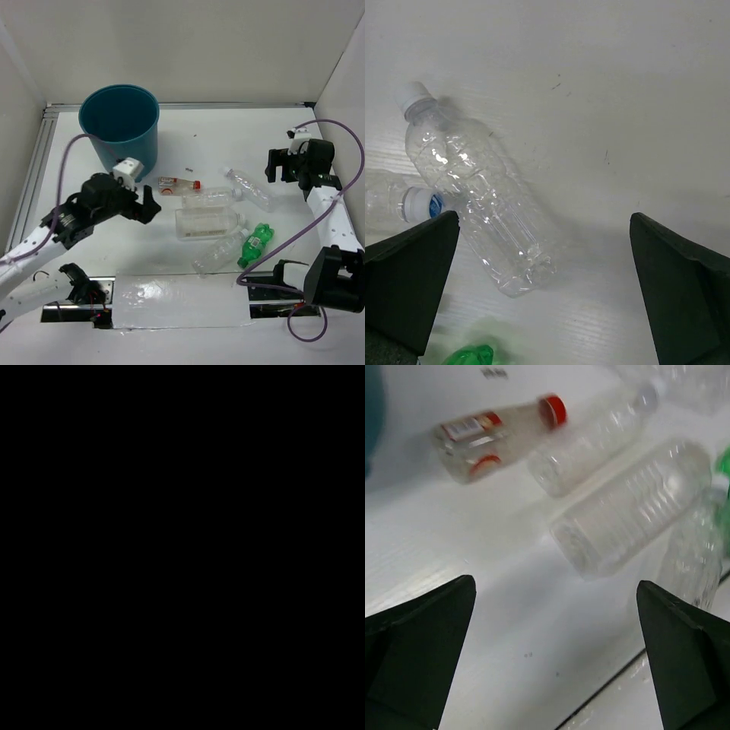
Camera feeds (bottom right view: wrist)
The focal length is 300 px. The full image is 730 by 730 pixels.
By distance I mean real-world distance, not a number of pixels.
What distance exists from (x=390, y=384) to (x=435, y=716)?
0.36 meters

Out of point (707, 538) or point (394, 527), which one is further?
point (707, 538)

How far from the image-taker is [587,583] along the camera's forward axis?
0.36 m

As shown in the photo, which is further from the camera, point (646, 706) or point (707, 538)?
point (707, 538)

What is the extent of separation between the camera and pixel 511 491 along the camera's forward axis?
35.2 cm

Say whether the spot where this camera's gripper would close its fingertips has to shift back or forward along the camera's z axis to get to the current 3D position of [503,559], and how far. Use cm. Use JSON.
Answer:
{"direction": "forward", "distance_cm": 18.9}

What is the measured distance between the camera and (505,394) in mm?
370

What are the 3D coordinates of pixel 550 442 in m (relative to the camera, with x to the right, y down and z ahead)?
(0.005, -0.131, 0.373)

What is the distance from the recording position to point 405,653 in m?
0.09

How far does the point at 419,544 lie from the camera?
321 mm

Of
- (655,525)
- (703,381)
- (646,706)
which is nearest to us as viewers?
(646,706)

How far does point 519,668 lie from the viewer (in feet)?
1.06

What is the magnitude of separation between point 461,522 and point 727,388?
463 millimetres

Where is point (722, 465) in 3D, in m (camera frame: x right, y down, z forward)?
(0.253, -0.119, 0.413)

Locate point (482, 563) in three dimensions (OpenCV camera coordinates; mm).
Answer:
(-71, 17, 333)

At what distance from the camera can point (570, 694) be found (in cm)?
33.1

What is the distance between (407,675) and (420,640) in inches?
0.43

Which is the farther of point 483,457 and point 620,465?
point 620,465

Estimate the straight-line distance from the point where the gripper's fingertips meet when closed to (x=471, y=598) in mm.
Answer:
42

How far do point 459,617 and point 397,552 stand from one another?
0.717 feet

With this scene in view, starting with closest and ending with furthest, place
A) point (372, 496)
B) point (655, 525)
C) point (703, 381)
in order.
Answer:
point (372, 496) → point (655, 525) → point (703, 381)

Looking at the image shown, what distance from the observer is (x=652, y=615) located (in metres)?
0.12

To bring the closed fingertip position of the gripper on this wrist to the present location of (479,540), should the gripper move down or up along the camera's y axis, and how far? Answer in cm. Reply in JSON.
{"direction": "up", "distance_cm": 2.6}

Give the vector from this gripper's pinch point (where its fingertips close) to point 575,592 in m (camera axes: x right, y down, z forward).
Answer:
(0.030, 0.034, 0.201)

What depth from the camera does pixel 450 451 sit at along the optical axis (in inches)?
12.38

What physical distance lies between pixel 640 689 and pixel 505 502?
27.3 centimetres

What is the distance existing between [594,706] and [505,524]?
230 mm
